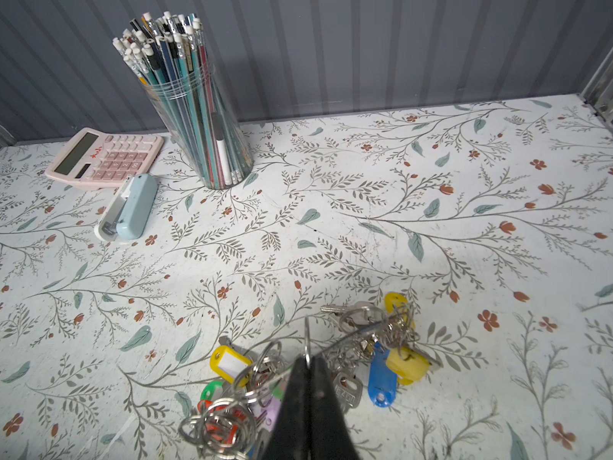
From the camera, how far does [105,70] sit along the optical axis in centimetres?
47.2

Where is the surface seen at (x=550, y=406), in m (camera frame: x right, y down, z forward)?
(0.182, 0.123, 0.192)

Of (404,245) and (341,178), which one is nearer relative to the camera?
(404,245)

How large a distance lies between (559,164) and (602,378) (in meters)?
0.230

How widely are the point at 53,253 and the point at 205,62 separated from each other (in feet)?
1.096

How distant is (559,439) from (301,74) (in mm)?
495

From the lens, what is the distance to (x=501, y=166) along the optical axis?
1.055 feet

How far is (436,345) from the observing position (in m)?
0.226

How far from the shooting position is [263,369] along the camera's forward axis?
23.5cm

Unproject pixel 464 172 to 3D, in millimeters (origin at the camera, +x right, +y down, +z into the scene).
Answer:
(204, -70, 327)

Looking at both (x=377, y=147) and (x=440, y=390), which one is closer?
(x=440, y=390)

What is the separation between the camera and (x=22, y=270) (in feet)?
1.194

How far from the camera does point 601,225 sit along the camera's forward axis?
258mm

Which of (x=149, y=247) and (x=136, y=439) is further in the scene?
(x=149, y=247)

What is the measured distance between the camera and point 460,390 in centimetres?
20.6

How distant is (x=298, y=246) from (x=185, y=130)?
19.5 centimetres

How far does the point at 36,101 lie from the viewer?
1.778 ft
